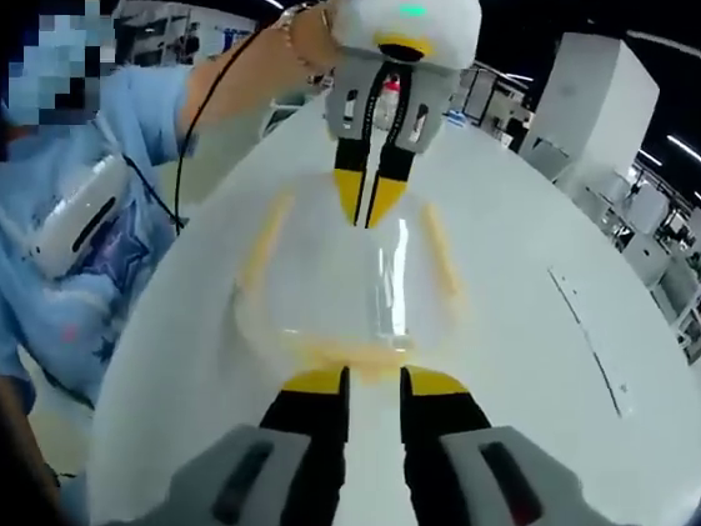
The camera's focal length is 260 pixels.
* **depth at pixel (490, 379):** 8.4in.
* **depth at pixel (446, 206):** 18.1in.
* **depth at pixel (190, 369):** 6.8in.
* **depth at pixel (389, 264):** 12.3in.
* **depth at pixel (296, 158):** 19.7in.
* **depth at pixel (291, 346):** 8.4in.
